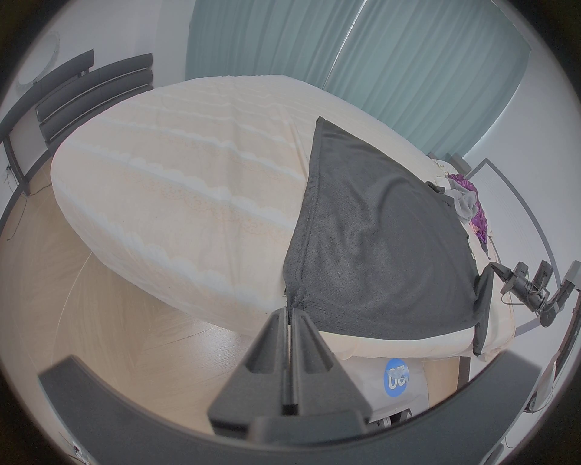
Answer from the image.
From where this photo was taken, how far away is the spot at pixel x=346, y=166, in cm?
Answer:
Around 24.7 centimetres
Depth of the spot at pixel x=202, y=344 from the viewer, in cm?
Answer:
Around 37.1 centimetres
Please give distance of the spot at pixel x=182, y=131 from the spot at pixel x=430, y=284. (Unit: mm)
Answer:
Around 416 millimetres
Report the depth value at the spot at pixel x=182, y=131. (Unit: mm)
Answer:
Around 174 millimetres
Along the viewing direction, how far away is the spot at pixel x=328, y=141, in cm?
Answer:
Around 28.4 centimetres
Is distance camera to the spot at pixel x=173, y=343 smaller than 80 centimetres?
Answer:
Yes
